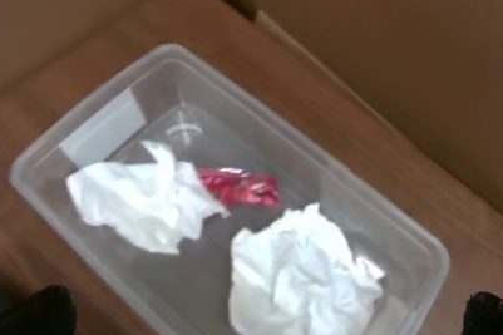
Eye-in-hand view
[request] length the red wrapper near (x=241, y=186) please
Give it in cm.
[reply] My estimate is 7cm.
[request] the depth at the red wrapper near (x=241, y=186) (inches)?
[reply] About 16in from the camera.
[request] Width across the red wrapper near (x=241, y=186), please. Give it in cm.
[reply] Roughly 4cm.
